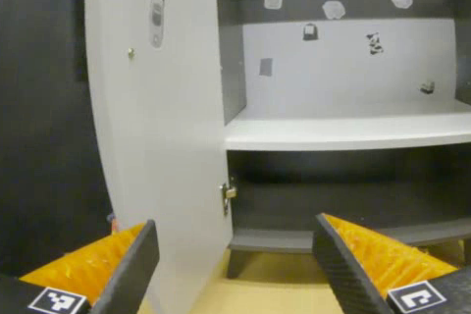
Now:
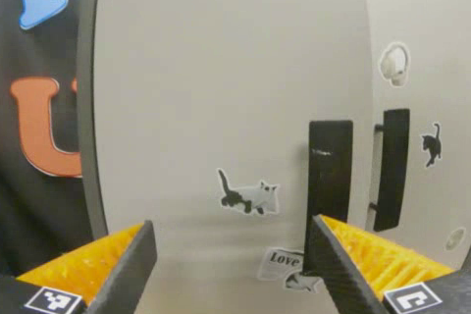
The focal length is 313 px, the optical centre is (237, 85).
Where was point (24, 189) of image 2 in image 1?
hidden
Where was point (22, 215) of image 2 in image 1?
hidden
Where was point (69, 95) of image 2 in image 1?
hidden
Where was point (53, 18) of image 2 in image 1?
out of view
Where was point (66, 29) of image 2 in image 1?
out of view
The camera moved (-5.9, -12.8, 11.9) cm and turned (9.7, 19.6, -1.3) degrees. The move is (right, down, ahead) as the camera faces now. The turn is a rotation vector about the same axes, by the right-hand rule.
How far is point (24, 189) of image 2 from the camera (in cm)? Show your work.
Match in image 1: hidden, so can't triangulate
Depth by eye ≈ 72.6 cm
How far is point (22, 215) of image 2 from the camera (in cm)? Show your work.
Match in image 1: hidden, so can't triangulate
Depth by eye ≈ 71.8 cm
